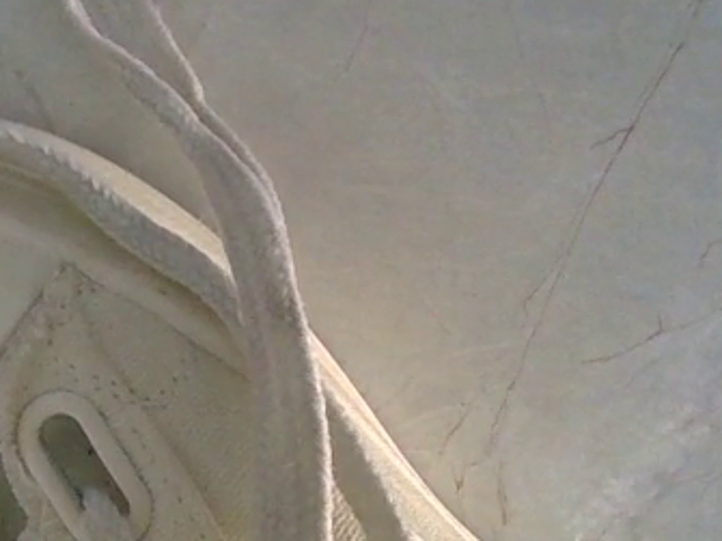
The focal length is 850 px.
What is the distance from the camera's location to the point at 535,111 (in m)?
0.165

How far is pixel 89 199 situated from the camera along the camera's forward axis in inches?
4.57

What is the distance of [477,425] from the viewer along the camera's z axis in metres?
0.173

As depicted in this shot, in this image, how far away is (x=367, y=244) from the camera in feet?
0.545

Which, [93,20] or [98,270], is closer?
[98,270]

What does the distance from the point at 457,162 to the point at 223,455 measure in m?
0.077

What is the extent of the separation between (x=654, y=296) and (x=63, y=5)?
0.415 feet

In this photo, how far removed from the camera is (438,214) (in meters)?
0.166

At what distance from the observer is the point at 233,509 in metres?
0.114

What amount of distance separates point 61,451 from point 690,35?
0.134 metres

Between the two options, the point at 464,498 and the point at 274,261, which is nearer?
the point at 274,261

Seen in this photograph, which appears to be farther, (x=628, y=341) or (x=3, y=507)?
(x=628, y=341)

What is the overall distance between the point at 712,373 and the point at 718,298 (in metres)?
0.015

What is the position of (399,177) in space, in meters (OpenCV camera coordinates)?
(0.007, -0.018, 0.165)

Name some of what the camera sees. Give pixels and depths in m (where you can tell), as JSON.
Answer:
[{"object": "flat white lace", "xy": [276, 386]}, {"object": "eyelets", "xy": [74, 455], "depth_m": 0.114}]

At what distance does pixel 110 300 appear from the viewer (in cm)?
11.8

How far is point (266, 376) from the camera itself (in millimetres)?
115

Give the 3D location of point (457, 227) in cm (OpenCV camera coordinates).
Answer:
(1.8, -0.8, 16.7)
